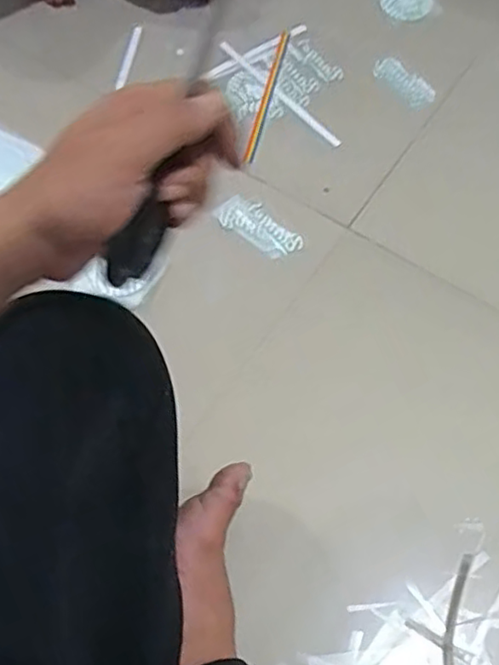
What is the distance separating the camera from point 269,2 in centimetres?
94.3

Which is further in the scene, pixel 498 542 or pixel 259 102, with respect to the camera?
pixel 259 102

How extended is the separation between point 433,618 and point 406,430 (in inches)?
7.34

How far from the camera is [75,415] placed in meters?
0.45

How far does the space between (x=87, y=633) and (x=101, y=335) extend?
0.676 ft

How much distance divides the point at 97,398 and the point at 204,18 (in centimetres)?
65.1

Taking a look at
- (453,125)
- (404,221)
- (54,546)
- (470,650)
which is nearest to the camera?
(54,546)

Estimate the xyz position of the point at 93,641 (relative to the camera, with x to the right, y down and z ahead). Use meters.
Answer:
(-0.110, 0.216, 0.426)

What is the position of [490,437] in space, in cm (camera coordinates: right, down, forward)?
(24.4, 10.8, 64.6)

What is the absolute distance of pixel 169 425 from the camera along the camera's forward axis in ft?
1.51

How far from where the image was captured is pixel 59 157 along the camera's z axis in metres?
0.35

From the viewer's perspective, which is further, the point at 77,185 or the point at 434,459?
the point at 434,459

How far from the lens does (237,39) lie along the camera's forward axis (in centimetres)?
91.6

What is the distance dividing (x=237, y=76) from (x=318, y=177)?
0.18m

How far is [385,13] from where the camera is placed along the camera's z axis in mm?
930

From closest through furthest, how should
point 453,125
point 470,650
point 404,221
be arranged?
point 470,650, point 404,221, point 453,125

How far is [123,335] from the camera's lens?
0.46 metres

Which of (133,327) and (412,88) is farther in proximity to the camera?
(412,88)

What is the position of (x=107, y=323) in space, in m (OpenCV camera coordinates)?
(-0.097, -0.004, 0.453)

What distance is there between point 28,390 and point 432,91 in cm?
65.8

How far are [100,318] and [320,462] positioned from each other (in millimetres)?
285

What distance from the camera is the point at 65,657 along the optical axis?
1.370 feet

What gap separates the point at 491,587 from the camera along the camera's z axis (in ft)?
1.85
